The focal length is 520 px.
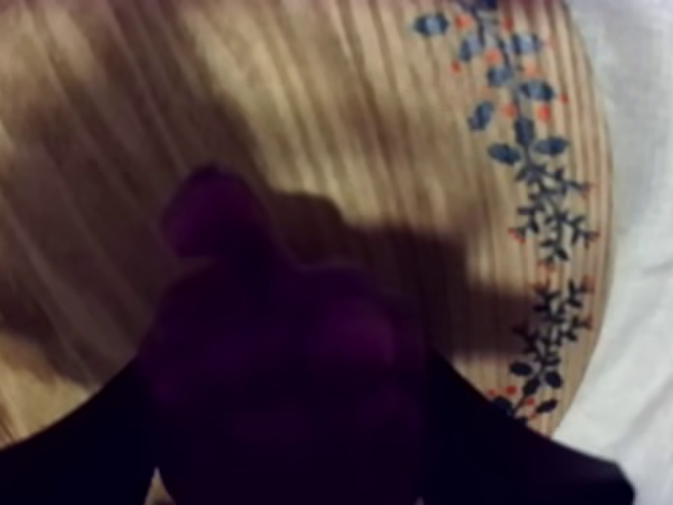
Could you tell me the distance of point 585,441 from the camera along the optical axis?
0.17 m

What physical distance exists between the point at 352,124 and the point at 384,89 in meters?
0.01

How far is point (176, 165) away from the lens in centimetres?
11.5

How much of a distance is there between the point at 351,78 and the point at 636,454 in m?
0.19

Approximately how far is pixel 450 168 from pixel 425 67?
24 millimetres

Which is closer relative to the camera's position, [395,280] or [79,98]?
[79,98]

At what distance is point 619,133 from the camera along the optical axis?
123 mm

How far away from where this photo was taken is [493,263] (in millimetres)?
126

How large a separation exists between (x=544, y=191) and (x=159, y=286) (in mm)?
98

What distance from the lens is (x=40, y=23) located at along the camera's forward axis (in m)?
0.10

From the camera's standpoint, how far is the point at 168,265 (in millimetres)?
126

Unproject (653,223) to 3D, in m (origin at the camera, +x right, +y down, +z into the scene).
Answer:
(0.095, -0.009, 0.136)

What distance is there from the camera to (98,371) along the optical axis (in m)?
0.14

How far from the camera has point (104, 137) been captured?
112 mm

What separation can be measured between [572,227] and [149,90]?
0.10 metres

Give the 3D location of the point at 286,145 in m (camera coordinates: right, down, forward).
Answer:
(-0.011, -0.024, 0.114)

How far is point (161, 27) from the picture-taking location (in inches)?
3.95

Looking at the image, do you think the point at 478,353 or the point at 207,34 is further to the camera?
the point at 478,353

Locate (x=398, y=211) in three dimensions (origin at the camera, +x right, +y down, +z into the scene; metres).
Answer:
(0.014, -0.009, 0.120)
